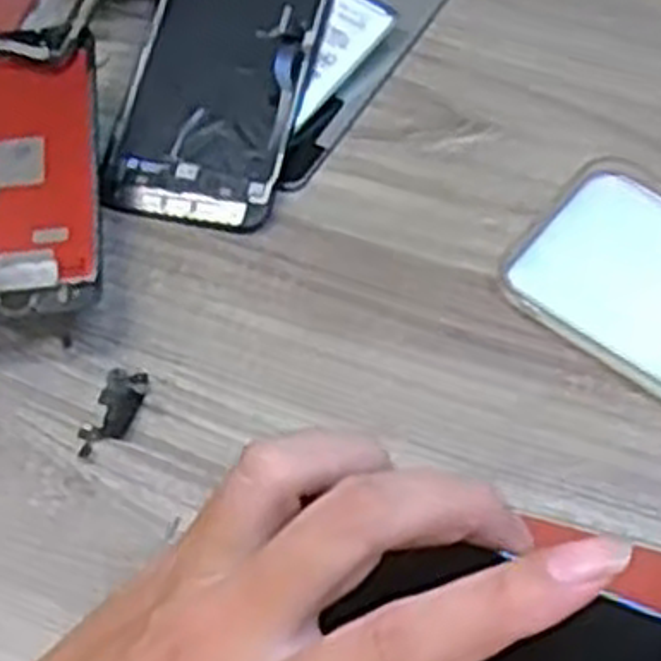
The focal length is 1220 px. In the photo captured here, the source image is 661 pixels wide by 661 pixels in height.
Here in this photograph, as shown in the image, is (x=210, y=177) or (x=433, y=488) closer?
(x=433, y=488)

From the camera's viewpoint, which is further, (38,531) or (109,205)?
(109,205)

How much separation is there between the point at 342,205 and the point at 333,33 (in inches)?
3.11

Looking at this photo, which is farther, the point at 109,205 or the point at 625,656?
the point at 625,656

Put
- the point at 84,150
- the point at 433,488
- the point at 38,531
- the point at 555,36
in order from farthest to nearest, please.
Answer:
the point at 555,36
the point at 84,150
the point at 38,531
the point at 433,488

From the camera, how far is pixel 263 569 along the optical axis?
12.02 inches

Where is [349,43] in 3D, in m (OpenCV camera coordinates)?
(0.008, -0.122, 0.519)

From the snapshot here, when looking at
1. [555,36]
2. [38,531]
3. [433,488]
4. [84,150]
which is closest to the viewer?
[433,488]

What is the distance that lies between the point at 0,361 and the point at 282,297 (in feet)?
0.36

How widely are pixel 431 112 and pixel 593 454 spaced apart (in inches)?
6.51

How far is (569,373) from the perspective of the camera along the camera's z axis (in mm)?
453

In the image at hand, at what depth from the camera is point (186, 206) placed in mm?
489

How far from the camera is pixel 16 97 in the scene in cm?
48.1

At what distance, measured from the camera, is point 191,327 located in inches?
18.39

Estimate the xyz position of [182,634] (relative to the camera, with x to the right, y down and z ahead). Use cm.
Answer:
(-3.8, 7.8, 30.9)

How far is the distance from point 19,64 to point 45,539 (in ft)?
0.64

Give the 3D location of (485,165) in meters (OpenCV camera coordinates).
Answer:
(0.063, -0.068, 0.502)

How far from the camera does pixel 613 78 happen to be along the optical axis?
0.53 metres

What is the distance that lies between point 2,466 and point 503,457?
0.592 ft

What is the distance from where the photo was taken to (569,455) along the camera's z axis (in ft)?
1.44

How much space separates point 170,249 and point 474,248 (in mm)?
120

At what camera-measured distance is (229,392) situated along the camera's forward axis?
1.488 ft

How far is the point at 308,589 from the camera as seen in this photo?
0.984ft
